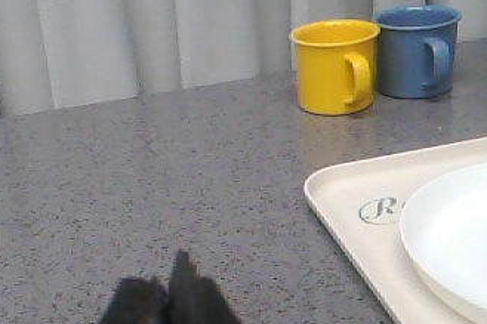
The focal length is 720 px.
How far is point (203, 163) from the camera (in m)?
0.59
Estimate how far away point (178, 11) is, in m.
0.73
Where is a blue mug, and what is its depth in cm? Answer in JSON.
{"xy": [416, 39], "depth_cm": 62.9}
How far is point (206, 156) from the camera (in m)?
0.60
